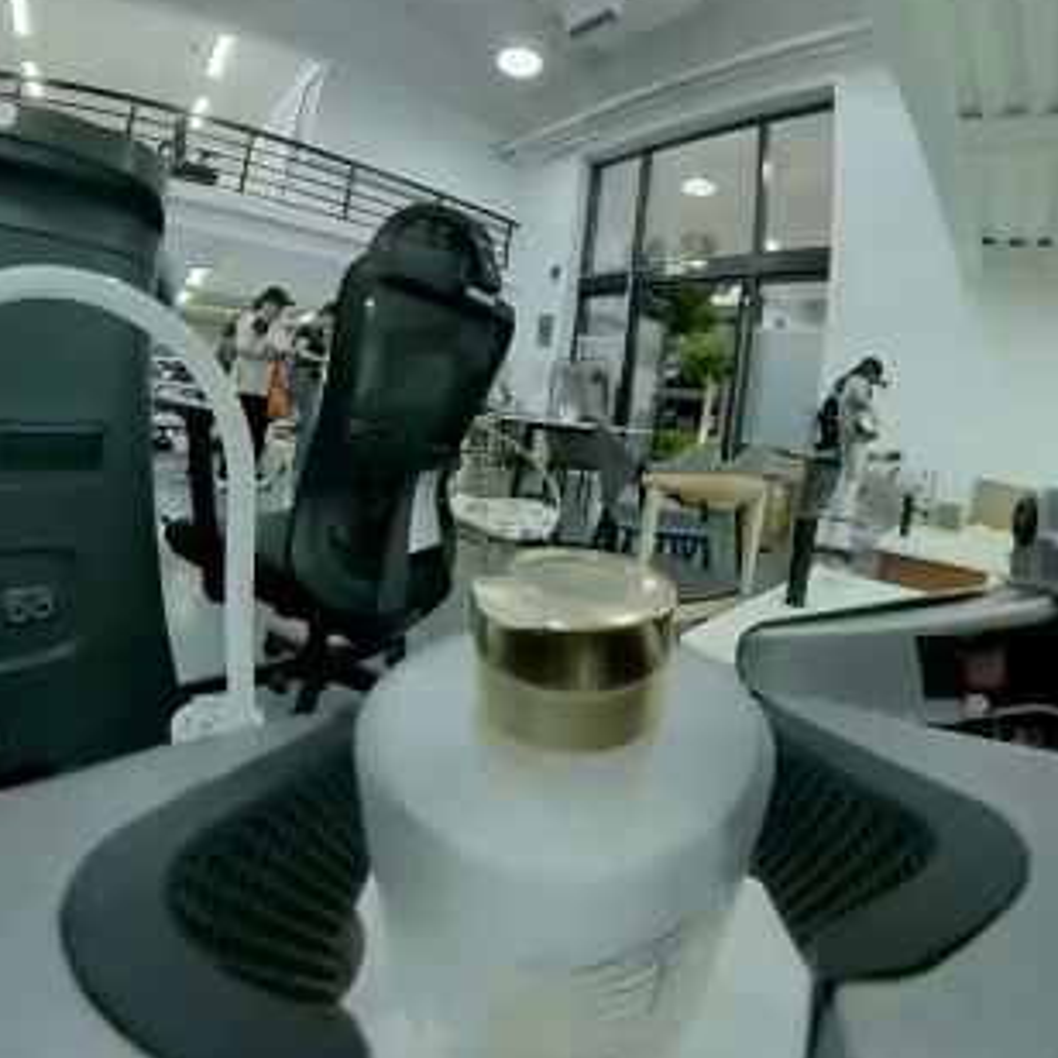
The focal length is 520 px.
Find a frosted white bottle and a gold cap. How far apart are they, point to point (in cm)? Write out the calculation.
Frosted white bottle: at (565, 784), depth ≈ 6.3 cm
Gold cap: at (575, 633), depth ≈ 6.0 cm
Difference in the image plane ≈ 2.3 cm
Depth difference = 6.3 - 6.0 = 0.3 cm
Straight-line distance = √(difference in the image plane² + depth difference²) = √(2.3² + 0.3²) = 2.3 cm
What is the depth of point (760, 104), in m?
4.671
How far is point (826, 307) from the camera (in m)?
4.591
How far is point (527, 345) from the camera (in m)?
6.771
